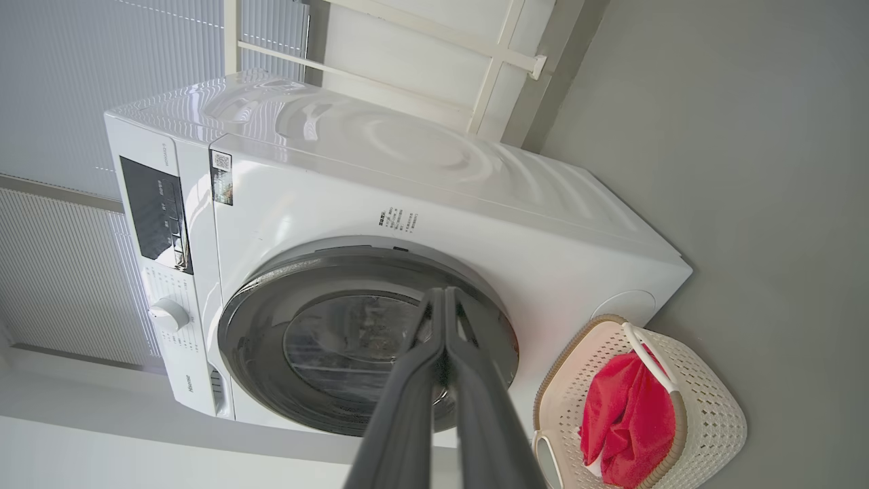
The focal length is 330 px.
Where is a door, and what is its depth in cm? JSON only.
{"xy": [259, 326], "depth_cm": 51.1}
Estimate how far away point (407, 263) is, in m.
0.439
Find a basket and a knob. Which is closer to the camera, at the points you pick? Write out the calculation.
Basket: pixel (719, 421), depth ≈ 38.2 cm
Knob: pixel (168, 315), depth ≈ 51.9 cm
Compare the depths: 38.2 < 51.9
Answer: basket
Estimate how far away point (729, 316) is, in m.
0.478
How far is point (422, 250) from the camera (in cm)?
46.6
